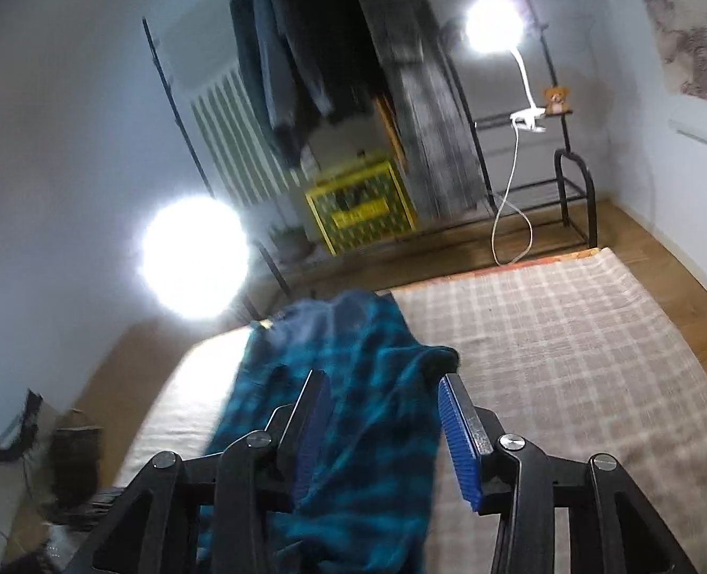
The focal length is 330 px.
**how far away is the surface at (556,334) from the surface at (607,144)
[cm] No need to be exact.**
Roughly 139 cm.

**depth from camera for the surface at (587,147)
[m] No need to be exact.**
Looks like 1.17 m.

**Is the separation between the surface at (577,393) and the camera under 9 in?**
No

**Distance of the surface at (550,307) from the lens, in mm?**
482 mm.

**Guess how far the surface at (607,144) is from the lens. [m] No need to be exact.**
The depth is 1.12 m.

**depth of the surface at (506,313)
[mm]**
Depth: 518 mm.

